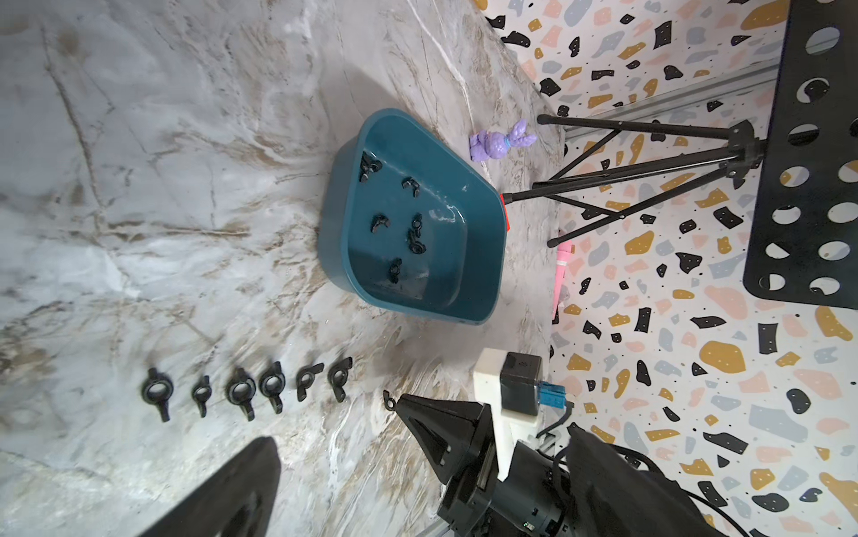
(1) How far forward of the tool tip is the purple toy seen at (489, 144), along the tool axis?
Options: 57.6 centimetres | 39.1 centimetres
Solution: 39.1 centimetres
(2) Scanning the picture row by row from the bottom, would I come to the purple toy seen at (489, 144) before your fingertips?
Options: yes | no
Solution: no
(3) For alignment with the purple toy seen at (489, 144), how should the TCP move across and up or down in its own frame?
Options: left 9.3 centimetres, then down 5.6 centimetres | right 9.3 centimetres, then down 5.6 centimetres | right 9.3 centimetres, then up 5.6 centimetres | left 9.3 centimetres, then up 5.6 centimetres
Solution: right 9.3 centimetres, then up 5.6 centimetres
